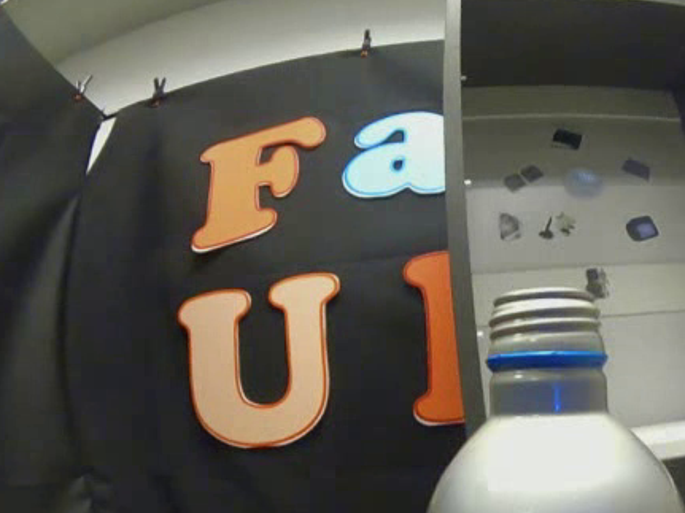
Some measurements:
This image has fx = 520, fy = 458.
What's the distance from my viewpoint to the spot at (663, 148)?
Answer: Depth: 67.0cm.
Find the real distance, not the image one, between the spot at (585, 310) and the spot at (358, 345).
Answer: Approximately 74.8cm.
How much more remote from the camera is the spot at (663, 132) than the spot at (550, 502)?
Answer: My estimate is 60.4cm.
Which one is more distant from the lens: the spot at (585, 310) or the spot at (592, 111)?
Answer: I'd go with the spot at (592, 111).
How much distance separates the camera from the spot at (550, 380)?
Answer: Depth: 9.5cm.
Depth reading at the spot at (358, 345)?
Answer: Maybe 83.2cm.
Please give distance of the spot at (663, 148) from the spot at (550, 380).
Answer: Straight line: 75.7cm.
